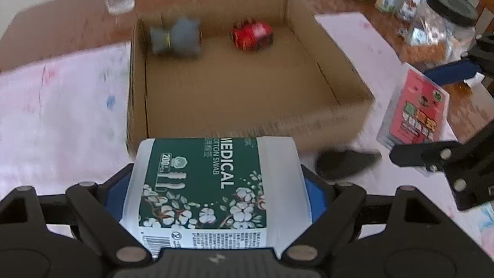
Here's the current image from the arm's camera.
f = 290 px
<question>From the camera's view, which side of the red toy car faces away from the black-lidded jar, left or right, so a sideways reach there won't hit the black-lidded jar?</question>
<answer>Left</answer>
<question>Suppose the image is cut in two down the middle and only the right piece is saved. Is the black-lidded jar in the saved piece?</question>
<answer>Yes</answer>
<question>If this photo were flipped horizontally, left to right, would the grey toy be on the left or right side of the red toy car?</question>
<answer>Right</answer>
